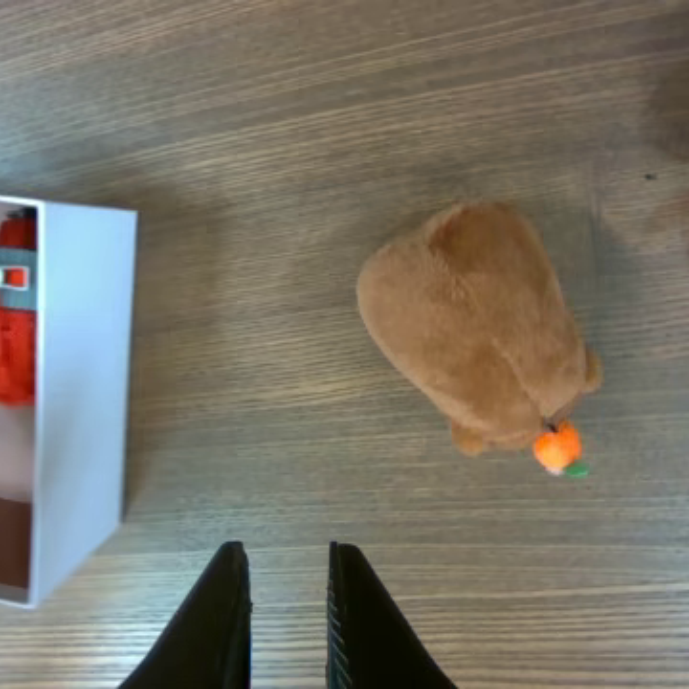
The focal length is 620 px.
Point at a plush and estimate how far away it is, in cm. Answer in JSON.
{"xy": [466, 314], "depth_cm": 23.7}
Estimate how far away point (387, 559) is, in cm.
35.1
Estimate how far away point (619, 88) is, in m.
0.290
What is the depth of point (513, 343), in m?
0.237
